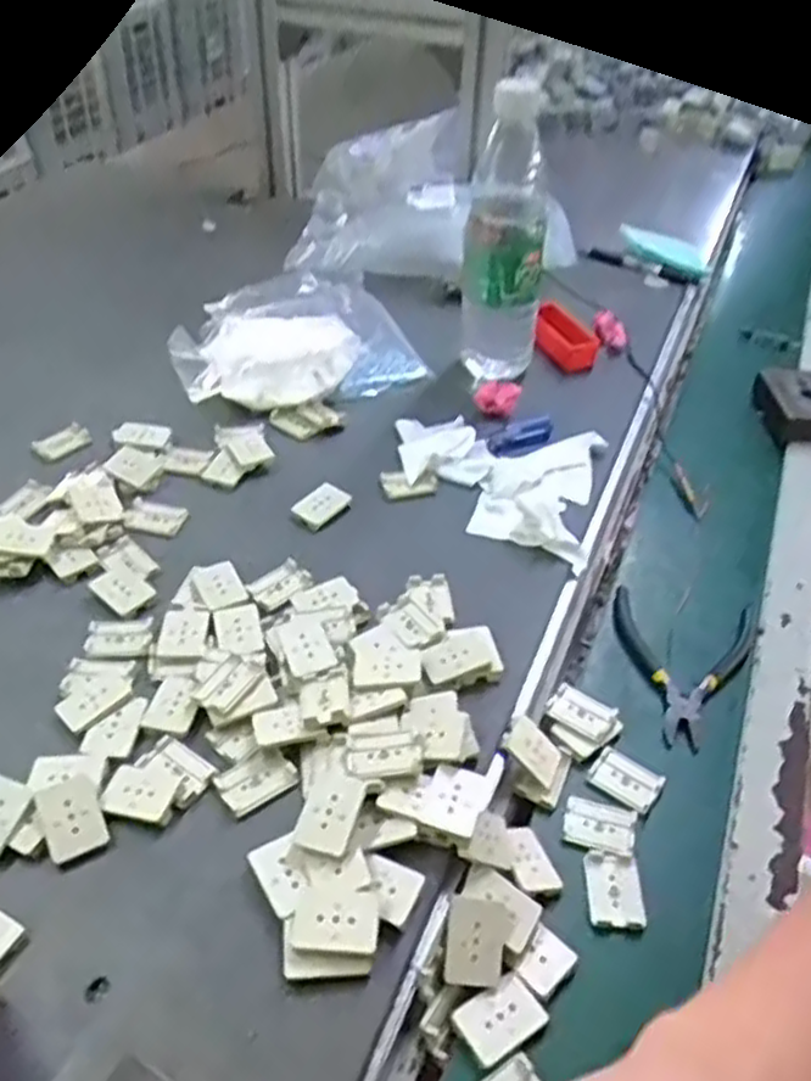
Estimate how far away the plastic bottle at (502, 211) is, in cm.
69.8
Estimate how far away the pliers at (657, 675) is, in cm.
56.2
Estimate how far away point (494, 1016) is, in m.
0.398
